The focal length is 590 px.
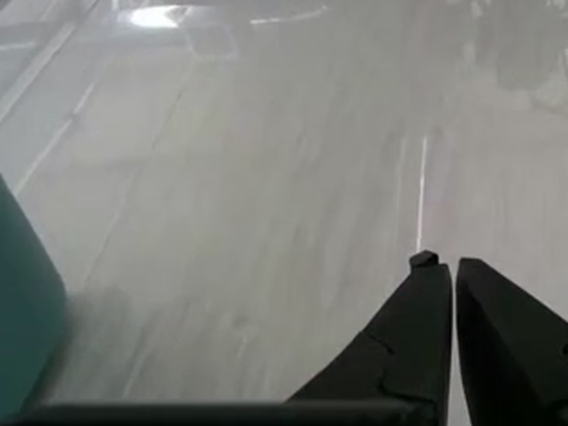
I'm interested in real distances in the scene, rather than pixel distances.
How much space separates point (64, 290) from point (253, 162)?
75 mm

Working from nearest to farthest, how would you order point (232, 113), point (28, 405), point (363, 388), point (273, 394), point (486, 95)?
point (363, 388) < point (273, 394) < point (28, 405) < point (486, 95) < point (232, 113)

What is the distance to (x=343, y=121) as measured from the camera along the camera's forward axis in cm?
22.8

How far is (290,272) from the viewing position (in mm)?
187

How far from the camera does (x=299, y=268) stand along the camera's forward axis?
0.19 metres

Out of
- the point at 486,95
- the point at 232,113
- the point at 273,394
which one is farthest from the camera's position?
the point at 232,113

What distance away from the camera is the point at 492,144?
19.7 centimetres

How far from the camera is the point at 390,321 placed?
78 millimetres

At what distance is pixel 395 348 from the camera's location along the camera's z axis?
0.07 m

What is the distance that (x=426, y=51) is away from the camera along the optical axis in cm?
24.3

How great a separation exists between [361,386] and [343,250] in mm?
126

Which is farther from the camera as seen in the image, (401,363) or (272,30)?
(272,30)

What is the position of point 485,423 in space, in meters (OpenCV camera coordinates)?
(0.028, 0.030, 0.081)

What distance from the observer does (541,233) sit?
0.551ft

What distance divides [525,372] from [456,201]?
129 millimetres

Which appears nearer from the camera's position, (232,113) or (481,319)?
(481,319)

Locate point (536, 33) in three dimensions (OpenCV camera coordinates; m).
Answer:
(0.106, -0.076, 0.232)

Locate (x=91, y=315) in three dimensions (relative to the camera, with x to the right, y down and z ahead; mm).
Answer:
(-58, 31, 199)

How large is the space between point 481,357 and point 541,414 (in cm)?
2.4

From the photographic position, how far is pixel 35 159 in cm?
26.6

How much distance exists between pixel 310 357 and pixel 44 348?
7.9cm

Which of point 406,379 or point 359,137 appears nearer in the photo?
point 406,379
